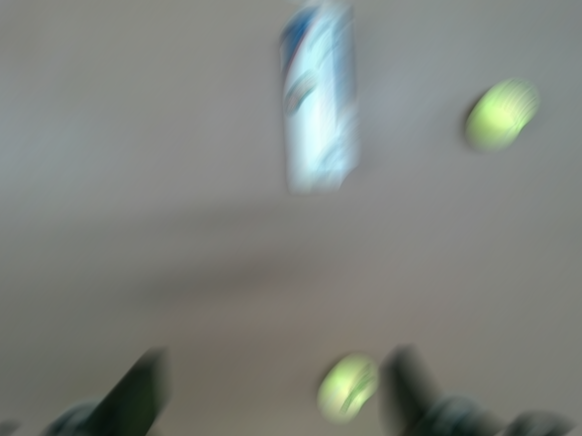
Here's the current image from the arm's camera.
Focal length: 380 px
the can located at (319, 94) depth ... 47 cm
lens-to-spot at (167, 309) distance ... 61 cm
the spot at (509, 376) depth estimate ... 61 cm
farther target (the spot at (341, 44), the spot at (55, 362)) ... the spot at (55, 362)
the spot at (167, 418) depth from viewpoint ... 64 cm
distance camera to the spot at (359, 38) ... 53 cm
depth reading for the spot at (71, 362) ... 63 cm
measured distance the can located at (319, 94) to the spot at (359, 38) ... 13 cm
